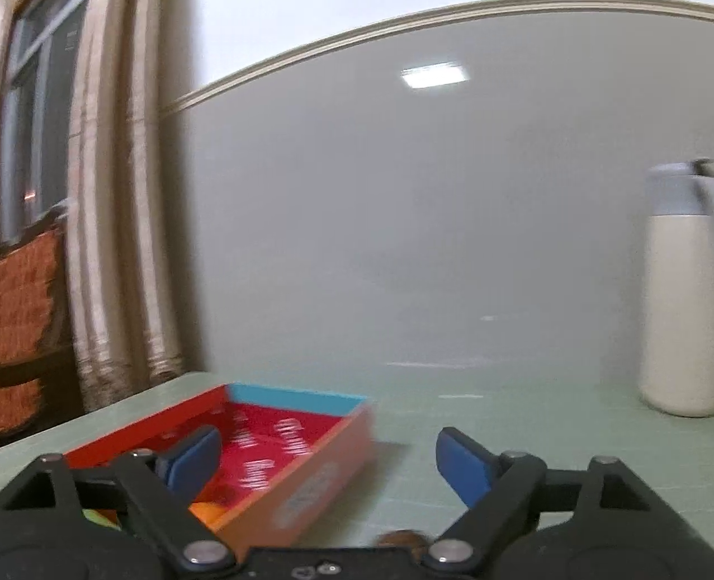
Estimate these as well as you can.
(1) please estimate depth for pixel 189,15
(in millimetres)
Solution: about 733 mm
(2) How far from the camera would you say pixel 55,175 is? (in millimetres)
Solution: about 1235 mm
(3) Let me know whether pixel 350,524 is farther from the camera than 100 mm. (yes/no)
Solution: yes
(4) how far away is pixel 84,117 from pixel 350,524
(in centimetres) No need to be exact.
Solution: about 83 cm
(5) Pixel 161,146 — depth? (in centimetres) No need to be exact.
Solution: about 77 cm
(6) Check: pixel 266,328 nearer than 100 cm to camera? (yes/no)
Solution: yes
